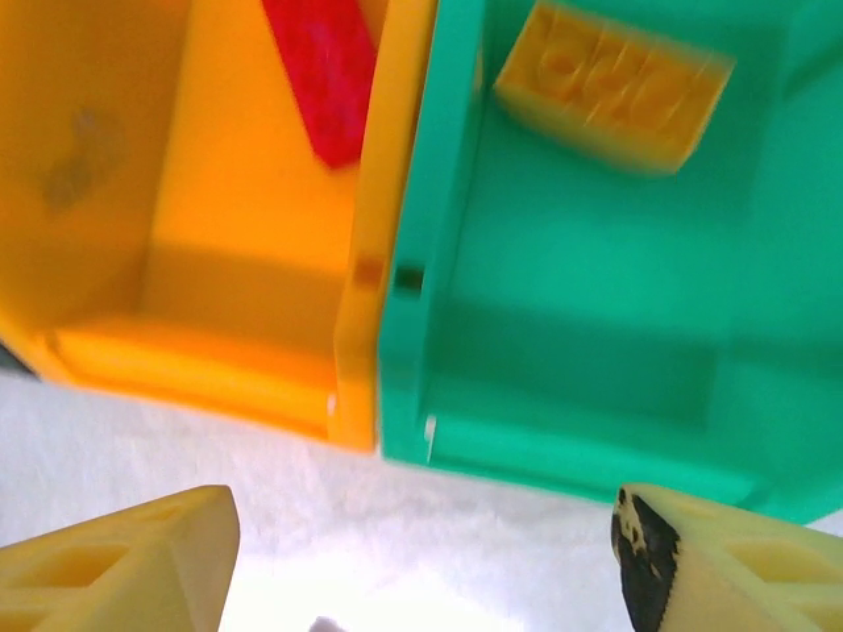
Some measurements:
### If you tore the picture into two strips with a vertical tear separating the yellow-orange lego at [607, 88] from the red lego at [323, 42], which strip would the yellow-orange lego at [607, 88] be on, the left or right strip?
A. right
B. left
A

### If the wrist camera were aimed at the yellow-orange lego at [607, 88], which way should it pan to aim at the red lego at [323, 42], right or left?
A. right
B. left
B

